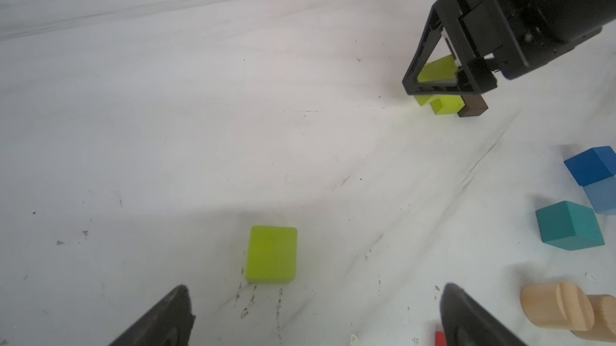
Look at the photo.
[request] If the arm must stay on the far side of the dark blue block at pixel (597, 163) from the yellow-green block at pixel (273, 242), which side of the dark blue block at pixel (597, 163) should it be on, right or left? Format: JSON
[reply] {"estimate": "right"}
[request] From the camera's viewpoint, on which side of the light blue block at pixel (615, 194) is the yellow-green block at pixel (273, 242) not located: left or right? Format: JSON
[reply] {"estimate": "right"}
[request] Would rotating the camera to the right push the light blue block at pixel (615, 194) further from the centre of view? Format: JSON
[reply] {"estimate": "no"}
